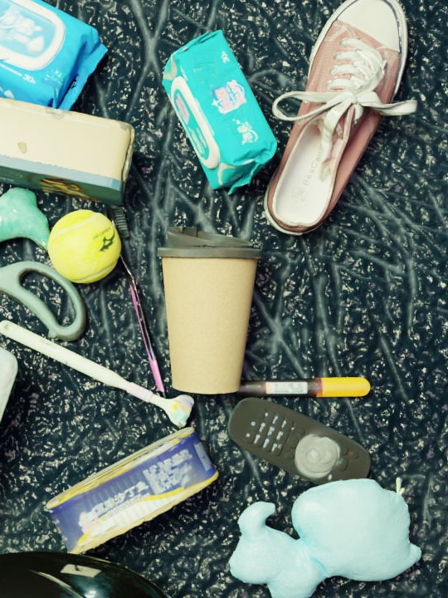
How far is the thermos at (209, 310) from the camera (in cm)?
67.4
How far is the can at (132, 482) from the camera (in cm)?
66.6
